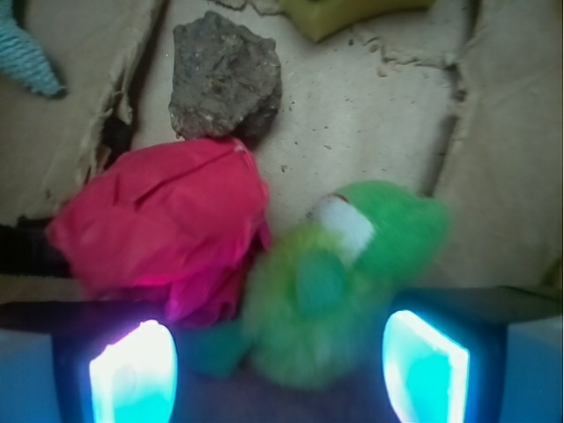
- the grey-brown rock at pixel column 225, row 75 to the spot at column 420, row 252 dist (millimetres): 70
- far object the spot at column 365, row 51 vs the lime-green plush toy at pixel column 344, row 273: spot at column 365, row 51
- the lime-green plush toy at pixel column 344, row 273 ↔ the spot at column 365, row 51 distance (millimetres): 81
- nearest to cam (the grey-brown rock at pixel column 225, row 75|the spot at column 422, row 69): grey-brown rock at pixel column 225, row 75
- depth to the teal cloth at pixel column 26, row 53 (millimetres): 85
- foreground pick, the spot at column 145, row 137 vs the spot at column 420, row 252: spot at column 420, row 252
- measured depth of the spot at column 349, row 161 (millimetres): 104
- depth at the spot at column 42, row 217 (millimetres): 97
